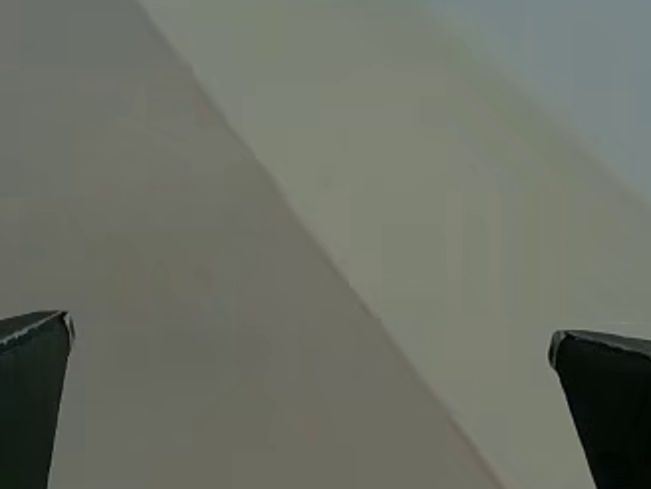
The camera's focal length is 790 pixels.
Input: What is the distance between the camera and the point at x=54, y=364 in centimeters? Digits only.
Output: 9.5
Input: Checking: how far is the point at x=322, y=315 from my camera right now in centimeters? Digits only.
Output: 41.2
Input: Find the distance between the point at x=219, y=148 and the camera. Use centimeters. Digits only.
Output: 52.5
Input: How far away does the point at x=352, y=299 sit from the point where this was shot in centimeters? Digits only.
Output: 43.4
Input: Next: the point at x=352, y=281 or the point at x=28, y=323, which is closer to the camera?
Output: point at x=28, y=323
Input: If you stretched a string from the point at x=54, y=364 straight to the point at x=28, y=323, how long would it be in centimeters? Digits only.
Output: 0.9
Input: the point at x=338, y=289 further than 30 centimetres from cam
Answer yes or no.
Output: Yes.
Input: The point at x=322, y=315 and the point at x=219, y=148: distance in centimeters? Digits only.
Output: 16.6
